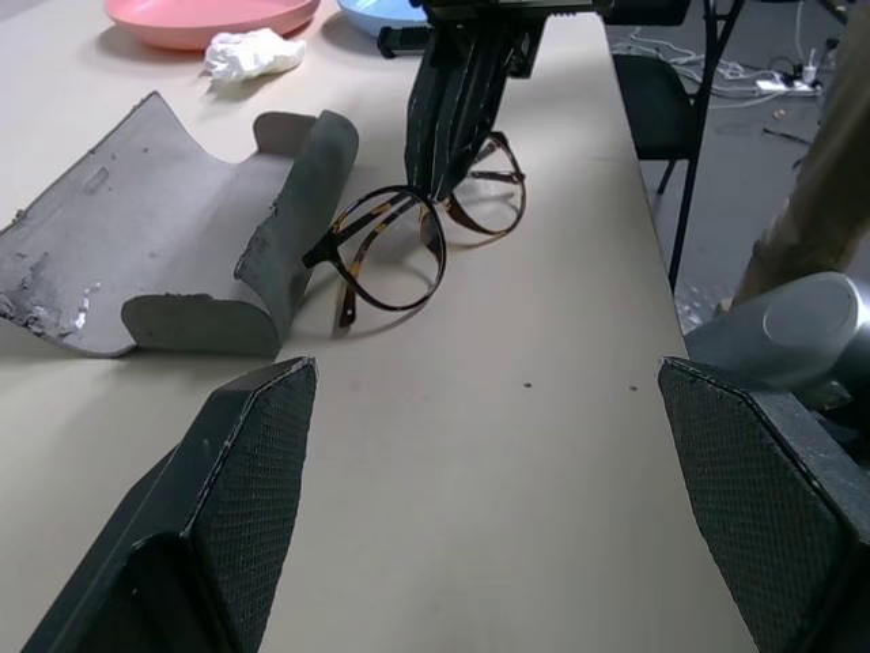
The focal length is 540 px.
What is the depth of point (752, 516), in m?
0.072
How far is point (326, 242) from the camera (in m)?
0.218
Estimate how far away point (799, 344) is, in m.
0.360
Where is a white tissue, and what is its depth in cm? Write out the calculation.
Location: (237, 57)
Endpoints: (205, 59), (305, 49)
Apparent span = √((305 - 205)² + (59 - 49)²) = 100 px
Actual span ≈ 7.4 cm
Distance from the camera = focal length · actual span / apparent span = 540 · 7.4 / 100 = 40.0 cm
